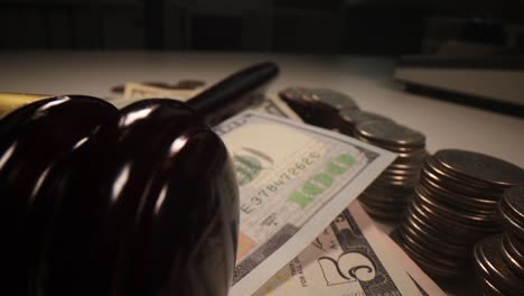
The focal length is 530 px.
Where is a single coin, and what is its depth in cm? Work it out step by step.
Location: (390, 133)
Edge pixels: (356, 128), (424, 140)
Size in pixels = √((424 - 356)² + (140 - 128)²) = 69 px
Actual size ≈ 2.5 cm
Depth = focal length × actual size / size in pixels = 530 × 2.5 / 69 = 19.2 cm
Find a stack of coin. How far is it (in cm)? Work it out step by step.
Location: (396, 172)
Edge pixels: (390, 219), (394, 123)
Size in pixels = √((394 - 390)² + (219 - 123)²) = 96 px
Actual size ≈ 3.2 cm
Depth = focal length × actual size / size in pixels = 530 × 3.2 / 96 = 17.7 cm
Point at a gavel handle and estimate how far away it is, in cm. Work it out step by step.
Location: (232, 92)
Edge pixels: (199, 113), (275, 64)
Size in pixels = √((275 - 199)² + (113 - 64)²) = 90 px
Actual size ≈ 4.1 cm
Depth = focal length × actual size / size in pixels = 530 × 4.1 / 90 = 24.1 cm
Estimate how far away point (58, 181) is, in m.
0.098
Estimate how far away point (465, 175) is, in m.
0.151
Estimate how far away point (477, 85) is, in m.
0.282
